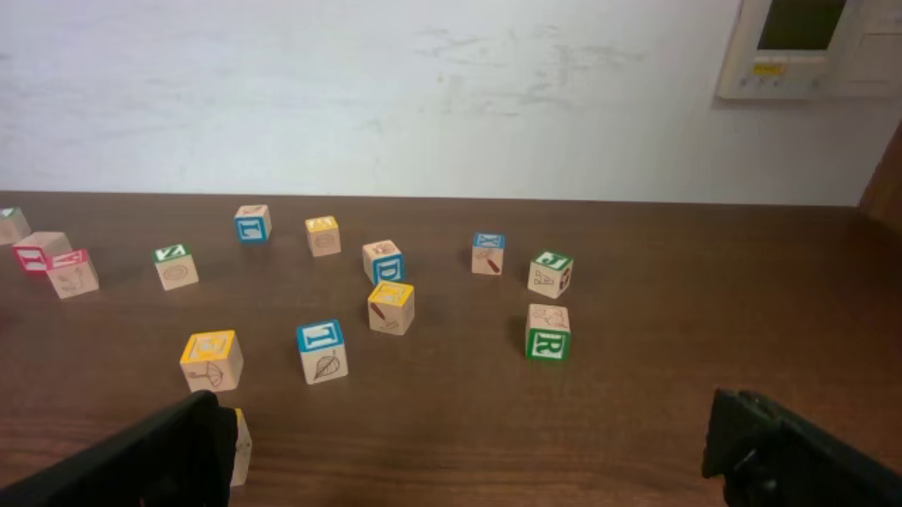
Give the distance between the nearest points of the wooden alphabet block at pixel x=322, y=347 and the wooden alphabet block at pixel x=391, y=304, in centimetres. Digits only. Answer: 3.5
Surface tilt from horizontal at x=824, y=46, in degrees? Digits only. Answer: 88
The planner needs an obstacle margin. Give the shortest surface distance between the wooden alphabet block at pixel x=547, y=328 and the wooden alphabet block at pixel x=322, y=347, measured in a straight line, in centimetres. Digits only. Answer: 13.5
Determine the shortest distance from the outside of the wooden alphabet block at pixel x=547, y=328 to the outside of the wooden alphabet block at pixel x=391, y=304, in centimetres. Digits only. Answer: 9.4
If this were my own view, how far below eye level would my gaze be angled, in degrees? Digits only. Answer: 30
